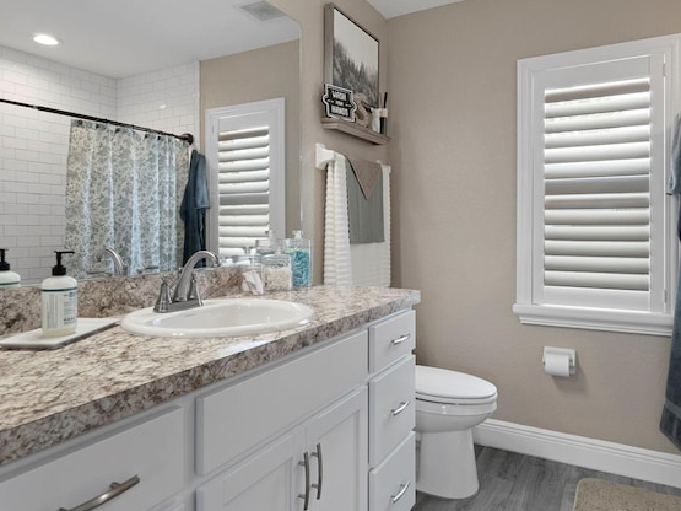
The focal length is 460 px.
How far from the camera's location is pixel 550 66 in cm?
232

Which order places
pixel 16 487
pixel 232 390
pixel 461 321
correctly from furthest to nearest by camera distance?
pixel 461 321
pixel 232 390
pixel 16 487

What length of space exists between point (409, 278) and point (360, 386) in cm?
147

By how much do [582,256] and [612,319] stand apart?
33cm

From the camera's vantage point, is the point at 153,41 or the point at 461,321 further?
the point at 461,321

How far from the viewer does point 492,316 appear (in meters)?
2.52

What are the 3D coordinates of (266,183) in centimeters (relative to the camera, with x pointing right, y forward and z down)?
(-30, 194, -30)

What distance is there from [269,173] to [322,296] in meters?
0.59

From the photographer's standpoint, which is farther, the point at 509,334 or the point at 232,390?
the point at 509,334

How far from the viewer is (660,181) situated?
6.82 feet

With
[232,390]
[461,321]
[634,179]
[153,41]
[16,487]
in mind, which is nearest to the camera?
[16,487]

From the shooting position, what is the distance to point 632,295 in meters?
2.16

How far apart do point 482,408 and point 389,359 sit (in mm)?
682

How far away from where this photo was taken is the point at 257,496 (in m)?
1.00

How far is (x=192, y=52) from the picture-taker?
61.8 inches

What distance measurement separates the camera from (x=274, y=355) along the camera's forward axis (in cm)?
102

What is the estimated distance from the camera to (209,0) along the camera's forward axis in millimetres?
1660

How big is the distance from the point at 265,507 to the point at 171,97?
4.01 feet

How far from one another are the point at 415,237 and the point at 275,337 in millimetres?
1833

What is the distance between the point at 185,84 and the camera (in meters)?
1.55

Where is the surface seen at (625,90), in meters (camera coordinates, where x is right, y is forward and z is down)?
(1.36, 2.15, -0.79)

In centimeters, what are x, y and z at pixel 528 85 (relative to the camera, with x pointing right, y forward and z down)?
(98, 238, -89)
